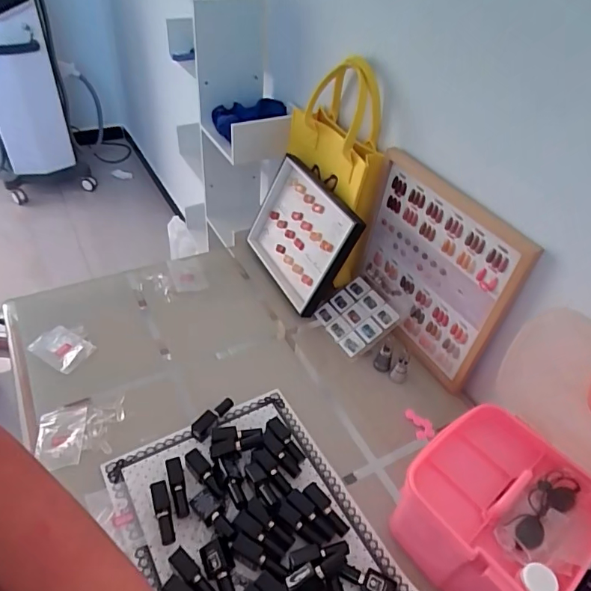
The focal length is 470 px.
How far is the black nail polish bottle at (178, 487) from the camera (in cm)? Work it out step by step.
Opposite edges: (172, 458), (183, 518)
Actual size ≈ 8.5 cm
Size in the image = √((183 - 172)² + (518 - 458)²) = 61 px
Distance from the camera = focal length · actual size / size in the image = 470 · 8.5 / 61 = 65.5 cm
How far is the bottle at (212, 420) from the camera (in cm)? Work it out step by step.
Opposite edges: (228, 397), (194, 437)
Actual size ≈ 8.2 cm
Size in the image = √((228 - 194)² + (437 - 397)²) = 52 px
Distance from the camera = focal length · actual size / size in the image = 470 · 8.2 / 52 = 74.1 cm
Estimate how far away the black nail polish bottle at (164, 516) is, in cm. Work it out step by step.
Opposite edges: (158, 481), (169, 544)
Actual size ≈ 8.6 cm
Size in the image = √((169 - 158)² + (544 - 481)²) = 64 px
Distance from the camera = focal length · actual size / size in the image = 470 · 8.6 / 64 = 63.2 cm
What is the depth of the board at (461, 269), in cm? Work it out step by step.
Opposite edges: (385, 155), (539, 259)
Actual size ≈ 33.0 cm
Size in the image = √((539 - 385)² + (259 - 155)²) = 186 px
Distance from the camera = focal length · actual size / size in the image = 470 · 33.0 / 186 = 83.4 cm
